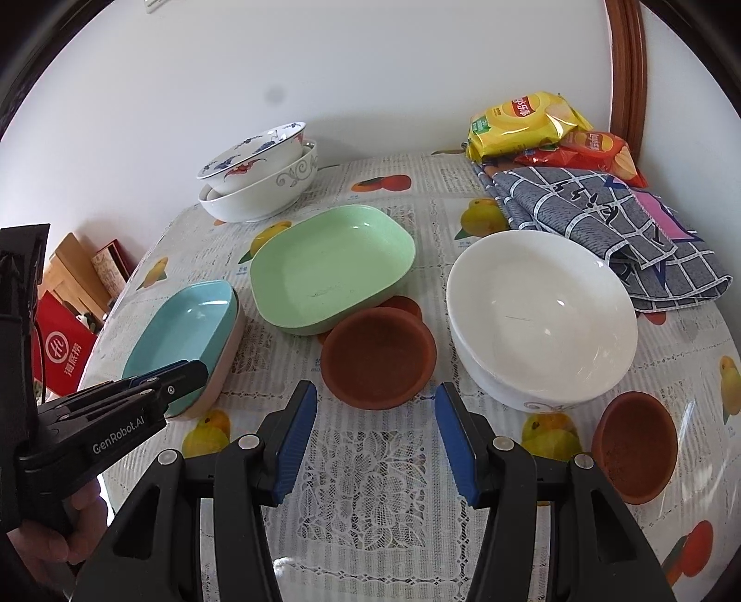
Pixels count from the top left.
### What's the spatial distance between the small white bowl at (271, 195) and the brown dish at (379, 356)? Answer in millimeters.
About 261 mm.

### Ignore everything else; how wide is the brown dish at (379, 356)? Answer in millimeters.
About 72 mm.

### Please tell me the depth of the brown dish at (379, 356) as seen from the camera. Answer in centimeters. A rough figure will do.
About 19 cm.

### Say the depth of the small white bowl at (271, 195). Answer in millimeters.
About 321 mm.

